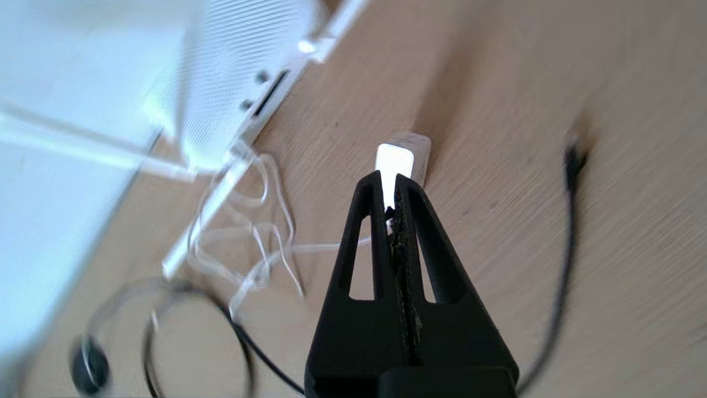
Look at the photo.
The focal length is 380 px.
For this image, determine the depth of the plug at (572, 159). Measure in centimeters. Around 27.6 centimeters.
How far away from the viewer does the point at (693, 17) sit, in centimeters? Roughly 24.6 centimeters.
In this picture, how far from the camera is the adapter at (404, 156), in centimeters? I'd say 26.9 centimeters.
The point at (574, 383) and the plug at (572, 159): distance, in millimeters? That's roughly 168 millimeters.
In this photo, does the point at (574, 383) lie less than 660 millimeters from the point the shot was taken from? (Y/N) Y
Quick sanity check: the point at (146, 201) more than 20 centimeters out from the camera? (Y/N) Y
